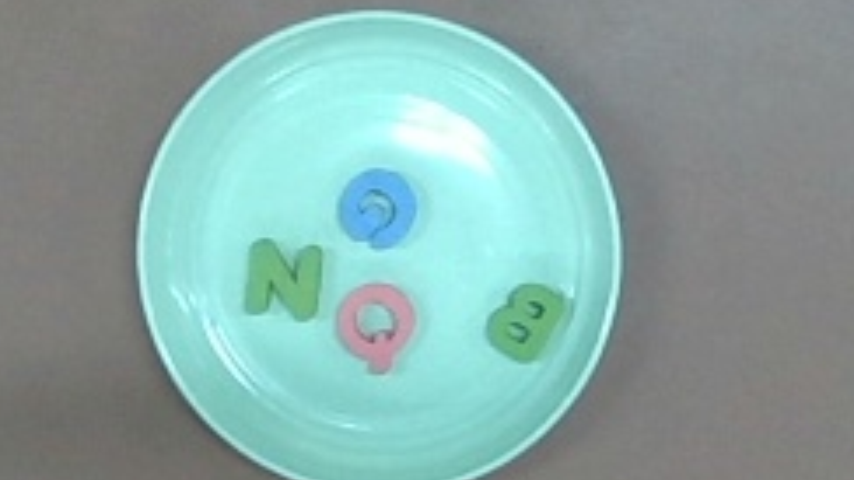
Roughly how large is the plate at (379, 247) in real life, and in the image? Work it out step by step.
Actual size ≈ 19.9 cm
Opposite edges: (208, 82), (552, 426)
Size in pixels = √((552 − 208)² + (426 − 82)²) = 486 px
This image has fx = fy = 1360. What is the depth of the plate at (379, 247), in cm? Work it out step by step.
Depth = focal length × actual size ÷ size in pixels = 1360 × 19.9 ÷ 486 = 55.7 cm
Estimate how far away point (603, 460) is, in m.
0.596
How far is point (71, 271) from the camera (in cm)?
58.3
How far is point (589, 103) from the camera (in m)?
0.567
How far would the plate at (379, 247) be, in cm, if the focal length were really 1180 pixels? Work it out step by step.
Depth = focal length × actual size ÷ size in pixels = 1180 × 19.9 ÷ 486 = 48.3 cm
